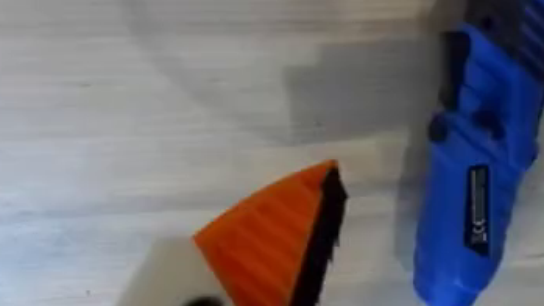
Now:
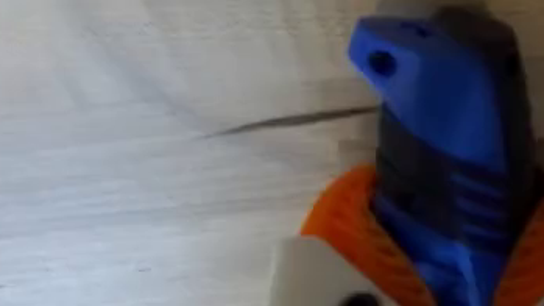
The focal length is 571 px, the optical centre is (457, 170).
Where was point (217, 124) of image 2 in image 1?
out of view
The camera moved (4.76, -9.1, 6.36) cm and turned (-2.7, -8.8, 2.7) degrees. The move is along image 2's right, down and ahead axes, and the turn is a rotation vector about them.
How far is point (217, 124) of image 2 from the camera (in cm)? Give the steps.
Match in image 1: out of view, so can't triangulate
Depth ≈ 19.0 cm
